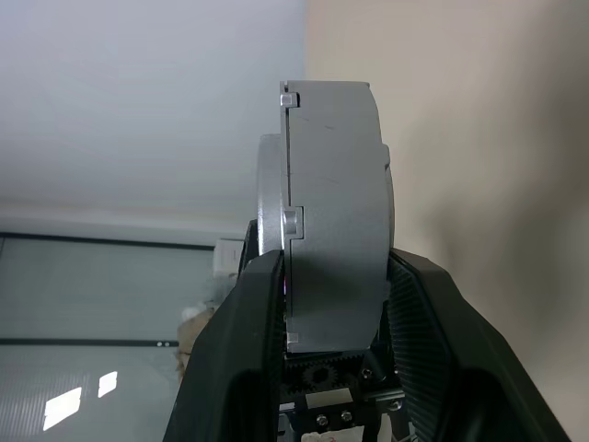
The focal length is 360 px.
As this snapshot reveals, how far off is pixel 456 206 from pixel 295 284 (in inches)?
6.99

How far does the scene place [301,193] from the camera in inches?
3.45

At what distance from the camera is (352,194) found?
88mm

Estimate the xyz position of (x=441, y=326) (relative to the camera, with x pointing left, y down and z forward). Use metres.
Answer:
(-0.027, 0.019, 0.065)

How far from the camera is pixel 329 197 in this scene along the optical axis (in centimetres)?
8.8

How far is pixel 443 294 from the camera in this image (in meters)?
0.07

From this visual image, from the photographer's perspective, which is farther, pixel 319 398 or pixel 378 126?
pixel 319 398

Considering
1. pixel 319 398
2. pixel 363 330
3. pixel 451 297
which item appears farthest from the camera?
pixel 319 398

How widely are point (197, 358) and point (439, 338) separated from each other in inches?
1.66

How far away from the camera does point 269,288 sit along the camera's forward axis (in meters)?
0.07

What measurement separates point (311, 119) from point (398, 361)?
0.06 m

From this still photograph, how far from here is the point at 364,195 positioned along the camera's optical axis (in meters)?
0.09

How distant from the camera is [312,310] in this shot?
93 mm

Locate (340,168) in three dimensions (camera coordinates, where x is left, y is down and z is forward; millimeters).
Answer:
(-13, -13, 89)

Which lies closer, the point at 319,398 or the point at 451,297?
the point at 451,297

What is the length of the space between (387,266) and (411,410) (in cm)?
3.2

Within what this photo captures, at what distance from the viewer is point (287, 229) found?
0.285 ft

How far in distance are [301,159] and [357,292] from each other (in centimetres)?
3.6

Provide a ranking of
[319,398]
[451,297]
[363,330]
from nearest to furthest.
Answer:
1. [451,297]
2. [363,330]
3. [319,398]

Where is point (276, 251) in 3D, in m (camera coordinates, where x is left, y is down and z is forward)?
(0.003, 0.008, 0.088)

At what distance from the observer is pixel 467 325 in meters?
0.07

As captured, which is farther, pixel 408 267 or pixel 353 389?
pixel 353 389
